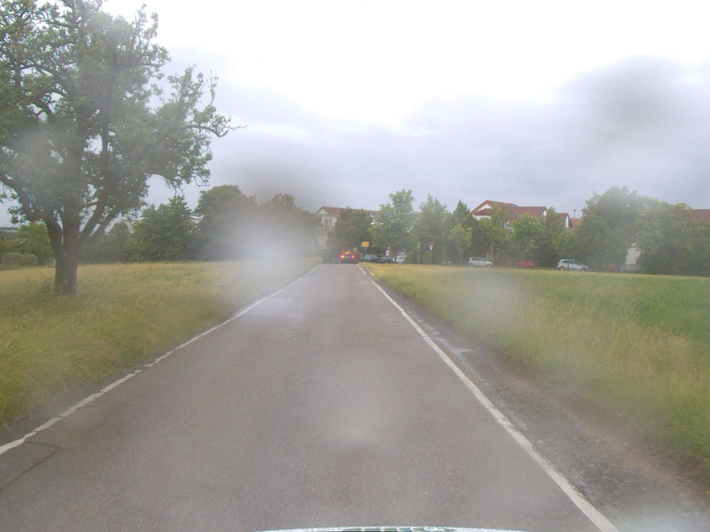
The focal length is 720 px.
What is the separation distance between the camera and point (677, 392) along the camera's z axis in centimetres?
632

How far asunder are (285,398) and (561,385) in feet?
10.7

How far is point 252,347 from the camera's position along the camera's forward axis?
38.0 feet

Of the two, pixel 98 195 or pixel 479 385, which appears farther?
pixel 98 195

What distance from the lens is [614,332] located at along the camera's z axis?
10806 millimetres

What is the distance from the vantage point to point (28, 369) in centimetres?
672

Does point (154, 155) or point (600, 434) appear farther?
point (154, 155)

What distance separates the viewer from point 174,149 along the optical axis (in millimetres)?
17144

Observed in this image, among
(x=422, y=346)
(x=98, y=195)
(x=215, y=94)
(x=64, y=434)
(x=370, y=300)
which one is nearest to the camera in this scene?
(x=64, y=434)

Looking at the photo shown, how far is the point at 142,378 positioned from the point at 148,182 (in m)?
13.8

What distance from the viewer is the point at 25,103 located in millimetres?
17643

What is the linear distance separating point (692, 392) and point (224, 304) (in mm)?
13417

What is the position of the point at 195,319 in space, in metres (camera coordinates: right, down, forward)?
(-3.52, 1.12, 15.81)

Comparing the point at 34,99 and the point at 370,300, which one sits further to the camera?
the point at 370,300

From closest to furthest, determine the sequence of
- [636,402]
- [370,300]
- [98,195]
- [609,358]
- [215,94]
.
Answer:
[636,402] → [609,358] → [215,94] → [98,195] → [370,300]

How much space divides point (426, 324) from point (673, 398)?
33.0 ft

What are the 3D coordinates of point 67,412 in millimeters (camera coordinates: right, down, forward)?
(-2817, 1372, 7065)

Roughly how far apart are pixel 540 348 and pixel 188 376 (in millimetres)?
4838

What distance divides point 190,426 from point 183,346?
18.6 feet

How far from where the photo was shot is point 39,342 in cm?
838

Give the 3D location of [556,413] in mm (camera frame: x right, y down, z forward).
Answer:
(2048, 1429, 7259)

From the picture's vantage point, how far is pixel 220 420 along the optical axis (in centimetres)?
664

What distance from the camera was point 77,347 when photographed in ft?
26.9
